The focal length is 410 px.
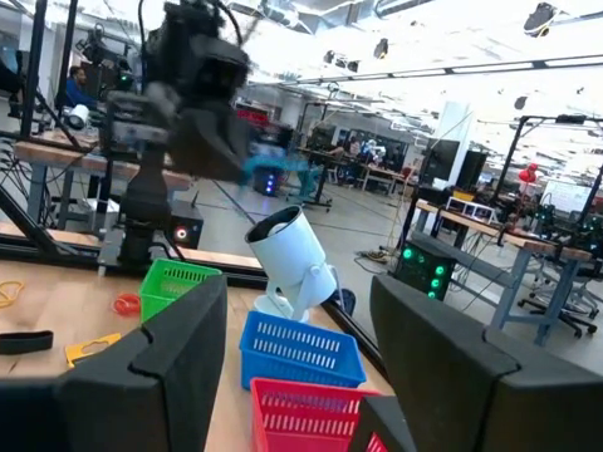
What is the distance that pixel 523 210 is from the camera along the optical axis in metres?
3.425

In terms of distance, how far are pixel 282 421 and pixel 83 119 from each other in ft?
8.097

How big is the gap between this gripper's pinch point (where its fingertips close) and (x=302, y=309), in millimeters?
587

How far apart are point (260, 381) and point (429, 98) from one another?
530.0cm

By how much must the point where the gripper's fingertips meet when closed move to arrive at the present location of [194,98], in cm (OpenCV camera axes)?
(-10.0, -13.5, 25.9)

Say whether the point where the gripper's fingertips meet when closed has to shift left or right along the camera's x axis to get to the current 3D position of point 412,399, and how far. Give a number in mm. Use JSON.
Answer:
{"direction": "right", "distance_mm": 22}

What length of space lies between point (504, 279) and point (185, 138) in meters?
3.364

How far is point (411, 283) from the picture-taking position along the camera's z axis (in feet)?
12.157

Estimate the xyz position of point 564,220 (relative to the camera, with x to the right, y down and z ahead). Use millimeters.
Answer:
(2045, -45, 3368)

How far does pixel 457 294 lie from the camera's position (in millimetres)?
3838

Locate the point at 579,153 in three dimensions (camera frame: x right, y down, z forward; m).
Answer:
(2.303, -0.602, 3.590)

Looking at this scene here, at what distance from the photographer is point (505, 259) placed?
3776 millimetres

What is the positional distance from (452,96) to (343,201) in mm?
1831

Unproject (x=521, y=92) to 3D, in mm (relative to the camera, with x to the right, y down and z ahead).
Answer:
(2358, -1441, 4587)

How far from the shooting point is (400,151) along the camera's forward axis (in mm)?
5463

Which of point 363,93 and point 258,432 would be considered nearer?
point 258,432

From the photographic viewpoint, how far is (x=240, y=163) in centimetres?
32.8

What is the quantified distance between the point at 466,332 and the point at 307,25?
17.744ft

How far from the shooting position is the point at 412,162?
5.434 metres

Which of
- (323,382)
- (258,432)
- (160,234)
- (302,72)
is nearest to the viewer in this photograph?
(258,432)

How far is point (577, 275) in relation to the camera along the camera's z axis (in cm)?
348.9

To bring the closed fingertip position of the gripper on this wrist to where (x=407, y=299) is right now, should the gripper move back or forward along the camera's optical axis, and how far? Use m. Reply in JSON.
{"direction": "back", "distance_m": 0.019}

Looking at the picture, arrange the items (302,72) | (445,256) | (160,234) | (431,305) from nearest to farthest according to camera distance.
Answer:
(431,305)
(160,234)
(445,256)
(302,72)

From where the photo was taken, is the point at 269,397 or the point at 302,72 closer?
the point at 269,397

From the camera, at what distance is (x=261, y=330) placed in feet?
1.879

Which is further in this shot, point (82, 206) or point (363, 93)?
point (363, 93)

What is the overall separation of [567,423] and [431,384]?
30 millimetres
